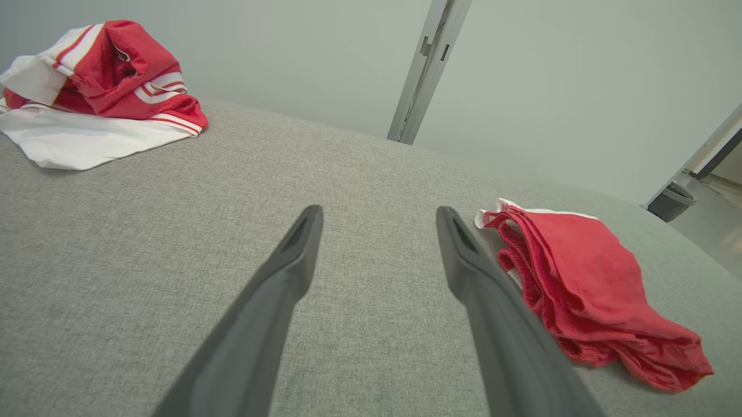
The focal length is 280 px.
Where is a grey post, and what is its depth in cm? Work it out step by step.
Location: (426, 69)
Edge pixels: (411, 63), (441, 73)
Size in pixels = √((441 - 411)² + (73 - 63)²) = 32 px
Actual size ≈ 7.7 cm
Depth = focal length · actual size / size in pixels = 280 · 7.7 / 32 = 67.4 cm
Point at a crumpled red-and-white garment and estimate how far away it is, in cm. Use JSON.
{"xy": [111, 76], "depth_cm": 25.3}
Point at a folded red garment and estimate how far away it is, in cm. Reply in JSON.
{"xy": [585, 289], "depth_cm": 19.7}
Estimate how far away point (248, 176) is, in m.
0.264
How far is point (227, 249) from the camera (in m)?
0.198
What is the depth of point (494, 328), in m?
0.063
